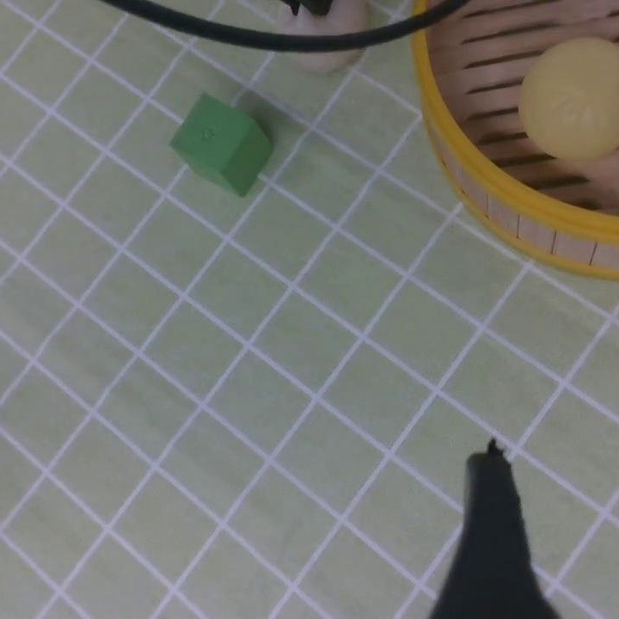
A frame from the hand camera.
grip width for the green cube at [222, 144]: 2 inches
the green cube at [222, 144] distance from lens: 16 inches
